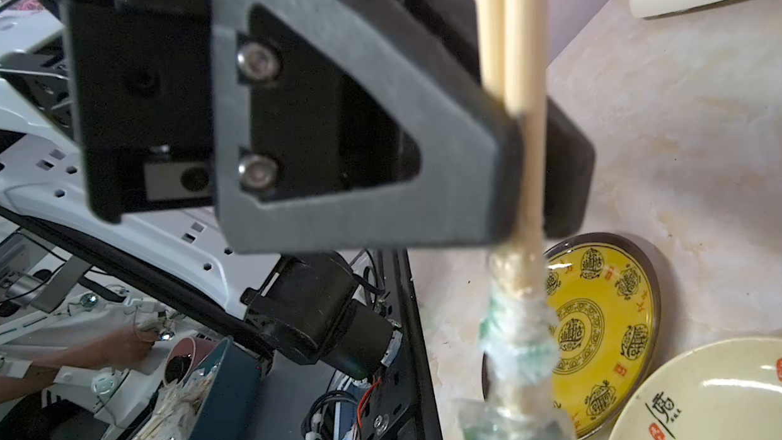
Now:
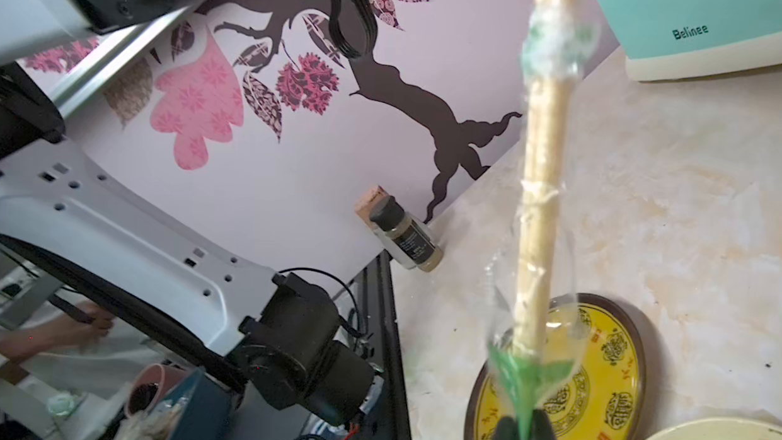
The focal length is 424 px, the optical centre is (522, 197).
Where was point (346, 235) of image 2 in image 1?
hidden
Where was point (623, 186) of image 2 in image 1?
[632, 126]
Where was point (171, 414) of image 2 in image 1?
[205, 382]
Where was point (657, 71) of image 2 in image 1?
[663, 4]
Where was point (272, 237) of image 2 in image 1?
hidden
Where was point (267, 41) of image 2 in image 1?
hidden
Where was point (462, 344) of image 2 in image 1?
[476, 295]
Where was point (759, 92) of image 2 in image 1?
[772, 14]
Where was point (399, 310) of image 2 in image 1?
[413, 269]
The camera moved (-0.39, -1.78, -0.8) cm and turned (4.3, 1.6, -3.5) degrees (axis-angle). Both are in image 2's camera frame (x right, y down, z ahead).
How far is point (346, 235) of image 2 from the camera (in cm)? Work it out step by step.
Same point in image 1: hidden, so can't triangulate
Depth by eye ≈ 72.0 cm
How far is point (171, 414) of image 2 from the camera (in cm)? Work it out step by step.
Same point in image 1: (205, 382)
Lens distortion: small, but non-square pixels can throw off triangulation
Depth by eye ≈ 62.9 cm
